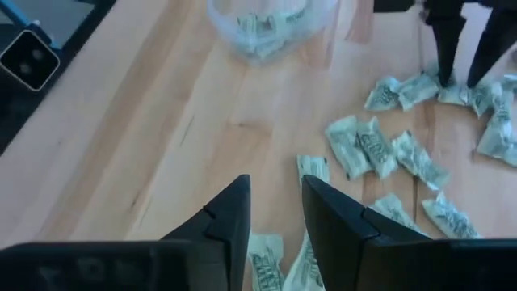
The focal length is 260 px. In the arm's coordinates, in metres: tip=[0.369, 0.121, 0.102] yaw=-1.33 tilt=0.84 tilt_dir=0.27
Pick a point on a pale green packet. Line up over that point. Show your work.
Pale green packet: pixel (264, 243)
Spot straight below the gripper: (273, 234)
Offset right in the image ≈ -0.007 m
Offset up in the image ≈ -0.008 m
Image right, in the arm's axes = (cos(yaw), sin(yaw)) = (cos(-1.33), sin(-1.33)) = (0.238, -0.971)
Image up, in the arm's axes = (-sin(yaw), cos(yaw)) = (0.971, 0.238)
Move = offset right × image right + offset up × image up = -0.007 × (0.238, -0.971) + (-0.008) × (0.971, 0.238) = (-0.009, 0.005) m
Target = tip + move = (0.369, 0.121) + (-0.009, 0.005) = (0.360, 0.126) m
Distance to move = √((-0.009)² + 0.005²) = 0.010 m
Lined up before moving (within 0.02 m)? 0.010 < 0.02, so yes
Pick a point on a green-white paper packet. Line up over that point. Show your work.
Green-white paper packet: pixel (451, 221)
Spot straight below the gripper: (273, 234)
Offset right in the image ≈ 0.142 m
Offset up in the image ≈ 0.009 m
Image right, in the arm's axes = (cos(yaw), sin(yaw)) = (cos(-1.33), sin(-1.33)) = (0.238, -0.971)
Image up, in the arm's axes = (-sin(yaw), cos(yaw)) = (0.971, 0.238)
Move = offset right × image right + offset up × image up = 0.142 × (0.238, -0.971) + 0.009 × (0.971, 0.238) = (0.043, -0.136) m
Target = tip + move = (0.369, 0.121) + (0.043, -0.136) = (0.412, -0.015) m
Distance to move = √(0.043² + (-0.136)²) = 0.143 m
Lined up before moving (within 0.02 m)? 0.143 ≥ 0.02, so no
